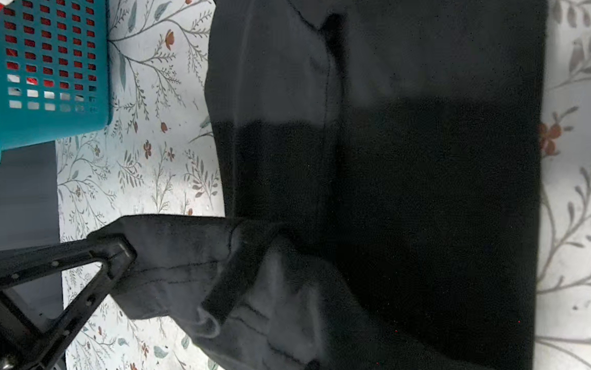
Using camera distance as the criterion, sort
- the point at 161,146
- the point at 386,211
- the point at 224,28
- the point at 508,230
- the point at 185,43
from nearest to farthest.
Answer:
1. the point at 508,230
2. the point at 386,211
3. the point at 224,28
4. the point at 185,43
5. the point at 161,146

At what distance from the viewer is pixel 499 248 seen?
0.464ft

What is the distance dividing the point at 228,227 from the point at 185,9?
21.7cm

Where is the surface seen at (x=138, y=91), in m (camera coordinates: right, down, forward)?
(-0.155, -0.088, 0.372)

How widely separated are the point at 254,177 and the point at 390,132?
0.09 meters

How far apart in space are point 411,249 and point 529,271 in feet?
0.17

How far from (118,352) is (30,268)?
329 mm

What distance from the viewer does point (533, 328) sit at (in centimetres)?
13.8

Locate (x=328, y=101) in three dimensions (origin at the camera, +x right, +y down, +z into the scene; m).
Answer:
(0.018, -0.042, 0.185)

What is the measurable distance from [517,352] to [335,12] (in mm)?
173

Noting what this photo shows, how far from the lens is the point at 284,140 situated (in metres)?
0.20

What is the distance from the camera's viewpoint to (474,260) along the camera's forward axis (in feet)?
0.49

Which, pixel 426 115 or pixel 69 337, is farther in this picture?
pixel 69 337

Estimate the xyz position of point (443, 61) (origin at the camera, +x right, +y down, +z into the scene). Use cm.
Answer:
(6.7, -5.2, 14.9)

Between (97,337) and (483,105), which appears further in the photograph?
(97,337)

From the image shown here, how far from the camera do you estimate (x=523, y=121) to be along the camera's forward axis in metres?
0.13

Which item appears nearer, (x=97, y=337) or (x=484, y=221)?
(x=484, y=221)

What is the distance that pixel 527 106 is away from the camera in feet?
0.42

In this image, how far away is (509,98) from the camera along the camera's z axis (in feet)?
0.44

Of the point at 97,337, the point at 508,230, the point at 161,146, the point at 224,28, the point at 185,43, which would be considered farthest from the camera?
the point at 97,337

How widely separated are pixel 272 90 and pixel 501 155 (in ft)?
0.42

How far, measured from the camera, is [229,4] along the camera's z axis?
220 mm

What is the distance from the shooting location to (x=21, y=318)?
19.3 cm
